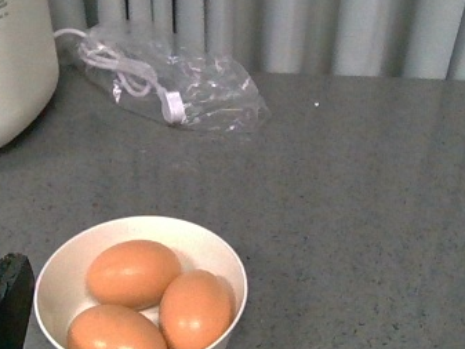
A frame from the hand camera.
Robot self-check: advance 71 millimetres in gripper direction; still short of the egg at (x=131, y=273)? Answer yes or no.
yes

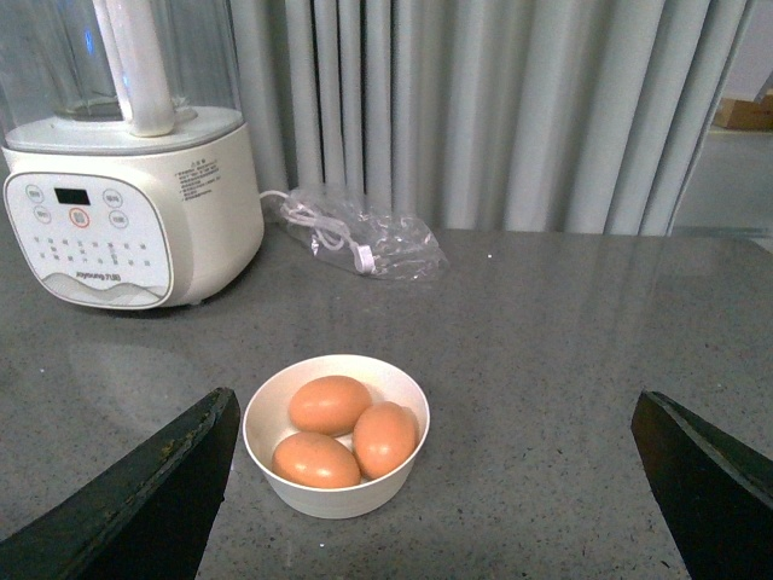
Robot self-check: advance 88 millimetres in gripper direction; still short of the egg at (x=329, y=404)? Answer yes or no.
yes

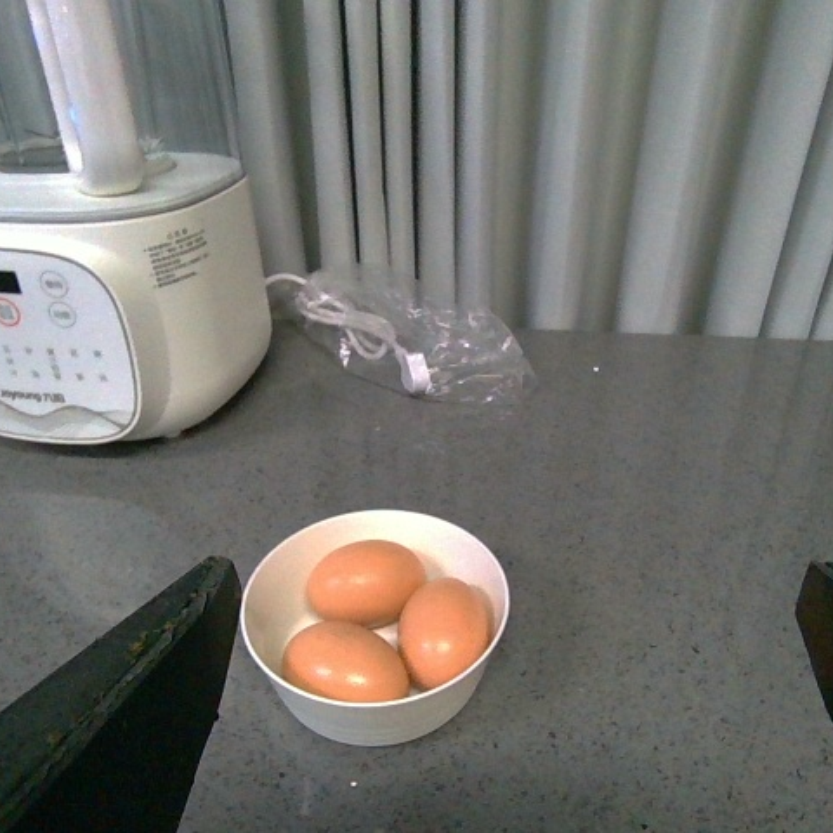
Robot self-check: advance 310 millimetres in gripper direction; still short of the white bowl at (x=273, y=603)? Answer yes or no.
no

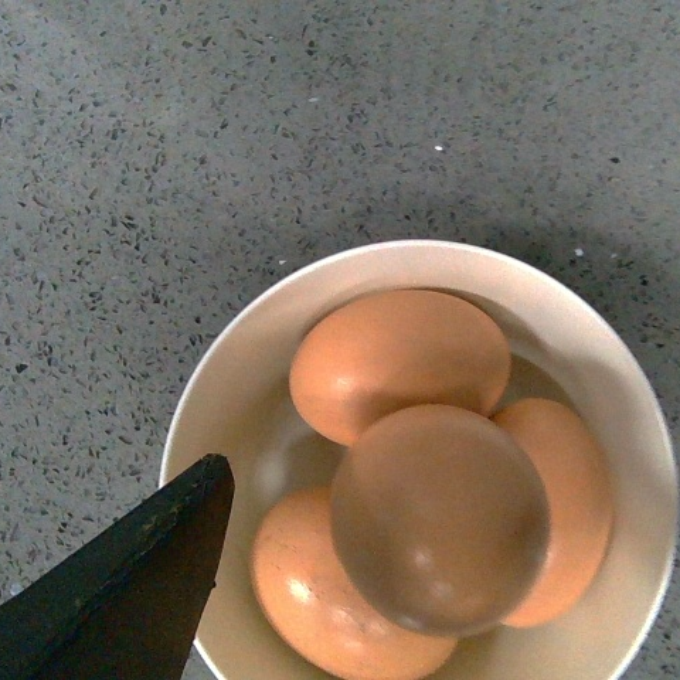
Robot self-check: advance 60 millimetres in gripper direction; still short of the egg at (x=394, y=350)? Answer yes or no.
no

